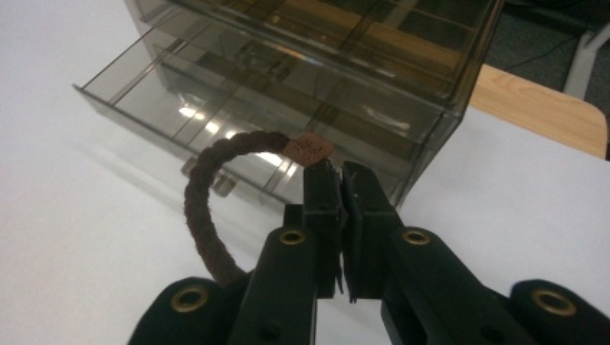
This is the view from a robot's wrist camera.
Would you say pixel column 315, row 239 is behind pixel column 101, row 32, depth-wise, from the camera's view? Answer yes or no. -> no
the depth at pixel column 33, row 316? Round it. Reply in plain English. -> The camera sees pixel column 33, row 316 at a depth of 0.20 m.
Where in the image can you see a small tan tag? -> column 310, row 150
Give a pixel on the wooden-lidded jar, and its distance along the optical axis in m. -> I don't see the wooden-lidded jar anywhere in the frame.
